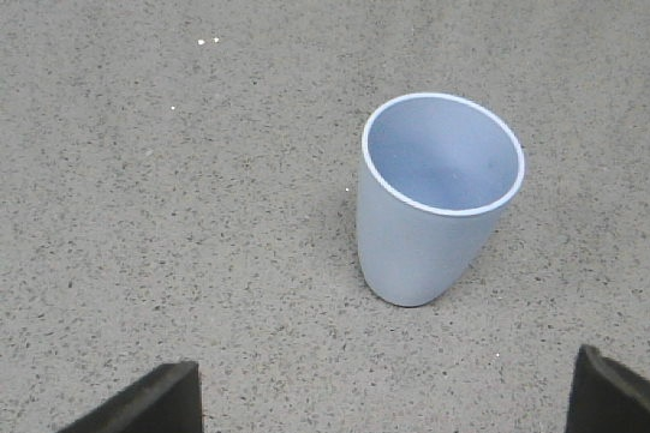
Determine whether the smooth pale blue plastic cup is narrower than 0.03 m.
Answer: No.
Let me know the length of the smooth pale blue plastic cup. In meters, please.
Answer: 0.113
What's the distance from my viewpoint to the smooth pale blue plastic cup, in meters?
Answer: 0.327
